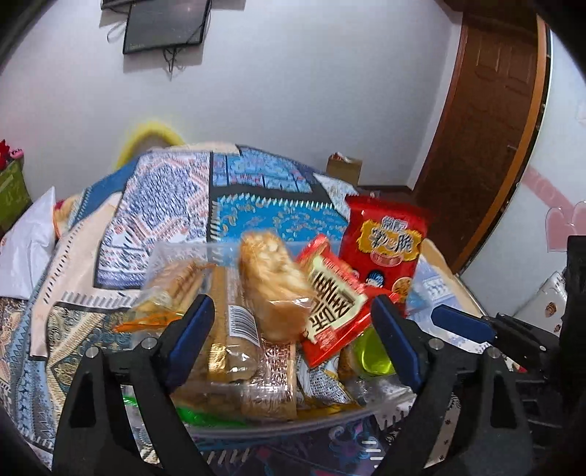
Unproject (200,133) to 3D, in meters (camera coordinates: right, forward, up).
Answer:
(-0.494, 1.030, 0.543)

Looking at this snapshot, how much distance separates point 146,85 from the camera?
0.725 meters

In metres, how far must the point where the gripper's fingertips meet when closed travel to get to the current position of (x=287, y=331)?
0.029

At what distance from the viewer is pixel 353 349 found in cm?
16.9

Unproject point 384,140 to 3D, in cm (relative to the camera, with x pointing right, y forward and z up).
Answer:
(69.3, 151.4, 73.8)

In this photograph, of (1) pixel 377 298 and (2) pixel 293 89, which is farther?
(2) pixel 293 89

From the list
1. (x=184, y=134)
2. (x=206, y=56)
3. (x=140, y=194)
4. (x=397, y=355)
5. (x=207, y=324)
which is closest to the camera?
(x=397, y=355)

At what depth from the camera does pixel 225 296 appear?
151 mm

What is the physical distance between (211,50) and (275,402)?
1.246m

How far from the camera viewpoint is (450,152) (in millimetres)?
1451

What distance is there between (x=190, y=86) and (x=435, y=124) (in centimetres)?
187.7

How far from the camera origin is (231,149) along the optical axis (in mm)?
474

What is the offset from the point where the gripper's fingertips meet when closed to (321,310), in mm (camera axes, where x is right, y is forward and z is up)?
(20, 24, -18)

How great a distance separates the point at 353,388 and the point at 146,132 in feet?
4.149

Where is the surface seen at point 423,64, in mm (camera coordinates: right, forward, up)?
(998, 1122, 1322)

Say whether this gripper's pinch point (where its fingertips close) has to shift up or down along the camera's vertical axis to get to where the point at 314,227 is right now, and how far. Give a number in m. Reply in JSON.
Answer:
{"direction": "up", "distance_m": 0.048}

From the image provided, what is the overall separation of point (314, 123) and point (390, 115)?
0.645 meters

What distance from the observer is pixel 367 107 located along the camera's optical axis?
127.9cm

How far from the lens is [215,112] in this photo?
988mm

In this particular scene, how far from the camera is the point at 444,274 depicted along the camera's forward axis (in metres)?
0.331

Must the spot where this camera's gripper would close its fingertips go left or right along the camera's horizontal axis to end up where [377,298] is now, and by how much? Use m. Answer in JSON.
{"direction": "right", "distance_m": 0.043}

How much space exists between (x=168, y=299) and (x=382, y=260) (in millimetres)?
176

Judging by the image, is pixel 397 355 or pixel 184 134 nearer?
pixel 397 355

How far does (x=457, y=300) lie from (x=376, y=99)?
1451 mm

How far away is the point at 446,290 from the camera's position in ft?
0.951

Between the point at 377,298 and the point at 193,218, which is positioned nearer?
the point at 377,298

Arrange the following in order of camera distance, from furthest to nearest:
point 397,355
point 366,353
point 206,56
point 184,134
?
point 184,134
point 206,56
point 366,353
point 397,355
